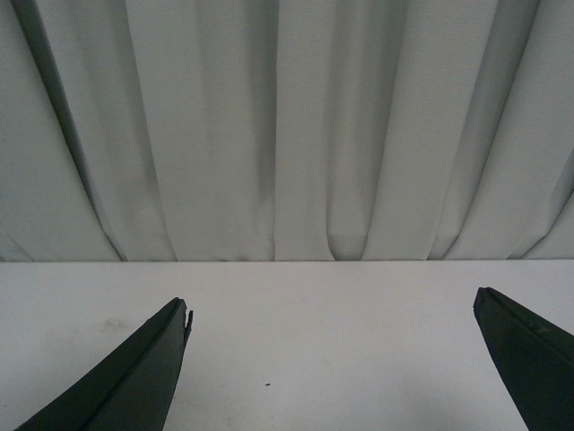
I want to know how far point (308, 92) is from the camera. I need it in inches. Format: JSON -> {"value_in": 14.4}
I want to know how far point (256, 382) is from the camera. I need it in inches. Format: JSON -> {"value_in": 14.5}
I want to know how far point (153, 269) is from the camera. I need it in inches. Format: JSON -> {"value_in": 20.9}
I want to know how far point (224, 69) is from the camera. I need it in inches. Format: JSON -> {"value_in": 14.1}
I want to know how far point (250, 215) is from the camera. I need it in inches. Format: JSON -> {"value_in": 18.8}
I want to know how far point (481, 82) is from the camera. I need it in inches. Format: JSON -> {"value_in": 15.2}
